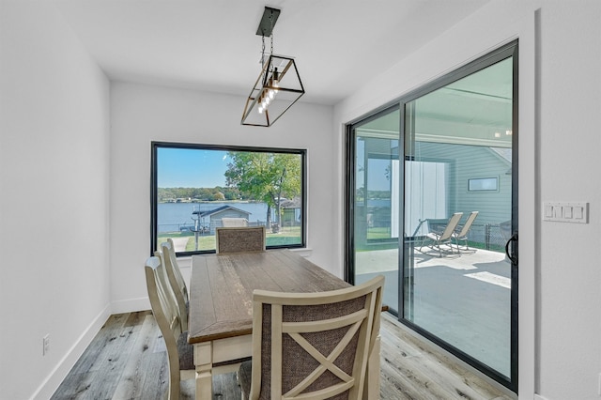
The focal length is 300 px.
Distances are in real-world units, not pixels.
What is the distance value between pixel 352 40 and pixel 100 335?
3.52m

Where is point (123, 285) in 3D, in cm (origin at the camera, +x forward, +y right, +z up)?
(343, -201, -97)

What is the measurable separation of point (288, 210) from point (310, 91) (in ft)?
5.26

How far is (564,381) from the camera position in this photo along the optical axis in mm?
1658

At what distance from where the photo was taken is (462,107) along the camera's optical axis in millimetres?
2389

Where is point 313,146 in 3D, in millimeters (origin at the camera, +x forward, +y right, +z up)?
(4270, 179, 761)

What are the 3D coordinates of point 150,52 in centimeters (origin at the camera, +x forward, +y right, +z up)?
(275, -136, 134)

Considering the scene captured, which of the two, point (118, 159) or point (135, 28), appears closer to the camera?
point (135, 28)

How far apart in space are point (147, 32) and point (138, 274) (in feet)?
8.28

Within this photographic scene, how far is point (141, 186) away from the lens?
3.52 metres

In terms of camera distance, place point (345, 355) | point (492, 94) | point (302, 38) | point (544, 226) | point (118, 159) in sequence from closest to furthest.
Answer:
point (345, 355), point (544, 226), point (492, 94), point (302, 38), point (118, 159)

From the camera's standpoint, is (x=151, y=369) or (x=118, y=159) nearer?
(x=151, y=369)

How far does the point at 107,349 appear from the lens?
8.47 feet

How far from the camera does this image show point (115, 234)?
3.41 m

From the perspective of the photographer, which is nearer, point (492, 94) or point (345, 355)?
point (345, 355)

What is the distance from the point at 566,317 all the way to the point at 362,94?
2828 mm

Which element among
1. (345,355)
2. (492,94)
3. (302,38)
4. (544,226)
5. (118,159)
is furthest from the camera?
(118,159)

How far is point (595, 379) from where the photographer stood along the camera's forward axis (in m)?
1.53

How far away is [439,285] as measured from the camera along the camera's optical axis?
8.56 feet

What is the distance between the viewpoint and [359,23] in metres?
2.32

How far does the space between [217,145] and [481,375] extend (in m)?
3.47

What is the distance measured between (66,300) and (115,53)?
7.06ft

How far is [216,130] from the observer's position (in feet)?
12.5
